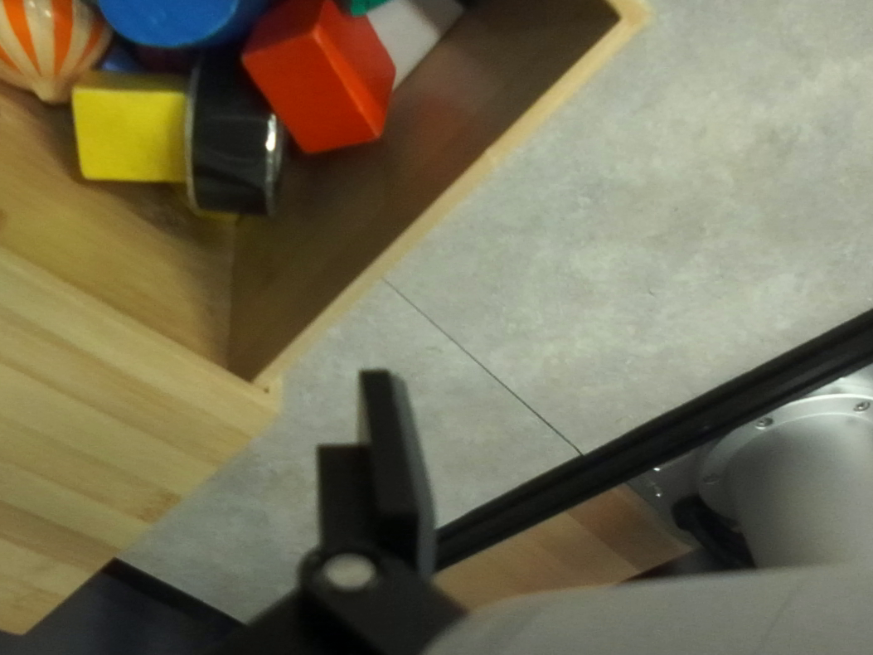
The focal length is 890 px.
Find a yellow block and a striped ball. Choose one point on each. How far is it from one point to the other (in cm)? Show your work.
Yellow block: pixel (131, 126), depth ≈ 31.0 cm
Striped ball: pixel (32, 27), depth ≈ 29.8 cm
Gap across the image ≈ 4.3 cm
Depth gap = 31.0 - 29.8 = 1.2 cm
Distance = √(gap across the image² + depth gap²) = √(4.3² + 1.2²) = 4.5 cm
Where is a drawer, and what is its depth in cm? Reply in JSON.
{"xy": [429, 120], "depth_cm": 28.6}
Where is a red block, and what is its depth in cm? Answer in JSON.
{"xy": [317, 70], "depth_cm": 27.1}
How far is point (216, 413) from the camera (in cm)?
30.6
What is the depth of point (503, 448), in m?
0.566
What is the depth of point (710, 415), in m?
0.532
